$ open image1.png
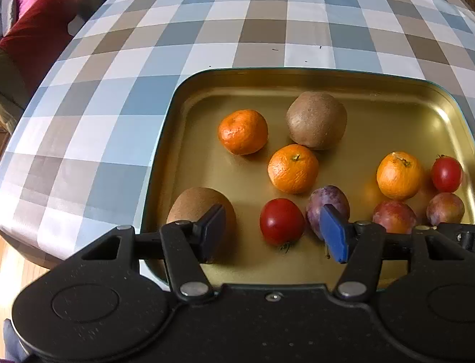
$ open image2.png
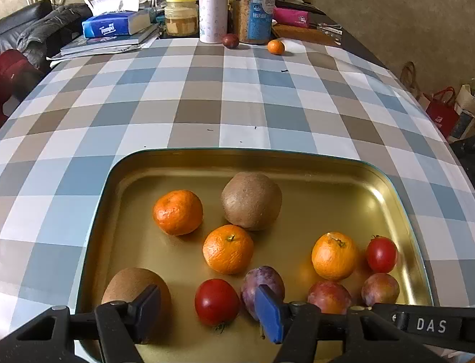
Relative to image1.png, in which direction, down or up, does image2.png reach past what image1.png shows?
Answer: Up.
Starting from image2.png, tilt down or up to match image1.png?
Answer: Down.
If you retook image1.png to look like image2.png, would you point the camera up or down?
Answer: Up.
